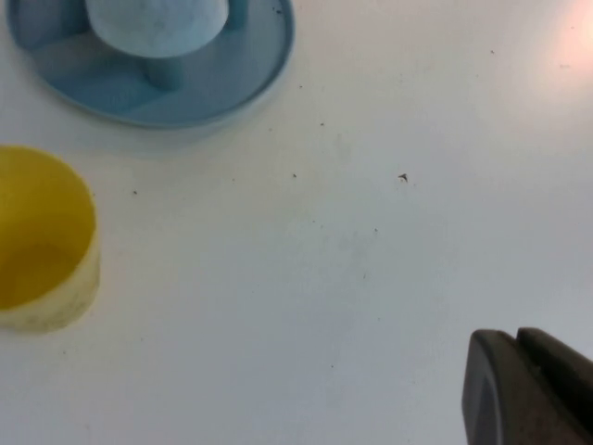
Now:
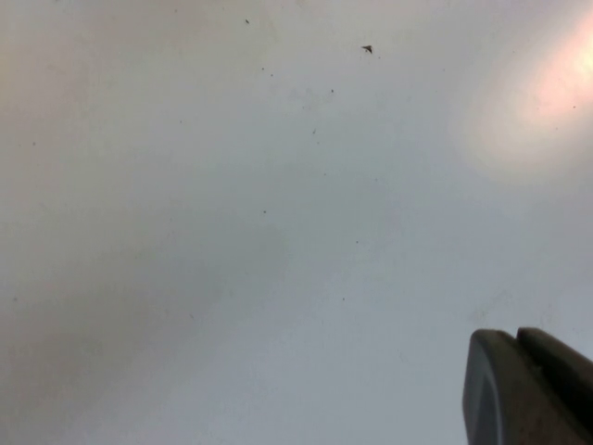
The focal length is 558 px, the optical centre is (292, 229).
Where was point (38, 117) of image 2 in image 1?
[135, 312]
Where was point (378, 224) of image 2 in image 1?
[423, 355]
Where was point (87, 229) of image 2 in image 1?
[189, 409]
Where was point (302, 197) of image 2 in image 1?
[355, 341]
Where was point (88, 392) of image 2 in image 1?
out of view
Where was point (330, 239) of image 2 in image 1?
[383, 378]
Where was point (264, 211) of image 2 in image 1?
[325, 362]
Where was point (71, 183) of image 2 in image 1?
[170, 369]
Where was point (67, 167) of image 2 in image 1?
[164, 355]
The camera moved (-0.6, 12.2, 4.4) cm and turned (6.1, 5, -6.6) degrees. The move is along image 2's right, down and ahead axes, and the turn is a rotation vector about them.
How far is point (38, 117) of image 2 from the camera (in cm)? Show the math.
In image 1: (135, 312)
Lens distortion: small
Without the rotation = (135, 312) rotated by (-6.1, -5, 6.6) degrees = (65, 355)
Disparity in y = 355 - 117 = 238 px
Pixels from centre = 355 - 229 = 126 px
Depth = (focal length * move down - pixels from centre * move ahead) / disparity = (558 * 12.2 - 126 * 4.4) / 238 = (6807.6 - 554.4) / 238 = 6253.2 / 238 = 26.3 cm
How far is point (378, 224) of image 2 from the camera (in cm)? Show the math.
In image 1: (423, 355)
Lens distortion: small
Without the rotation = (423, 355) rotated by (-6.1, -5, 6.6) degrees = (357, 428)
Disparity in y = 428 - 224 = 204 px
Pixels from centre = 428 - 229 = 199 px
Depth = (focal length * move down - pixels from centre * move ahead) / disparity = (558 * 12.2 - 199 * 4.4) / 204 = (6807.6 - 875.6) / 204 = 5932 / 204 = 29.1 cm
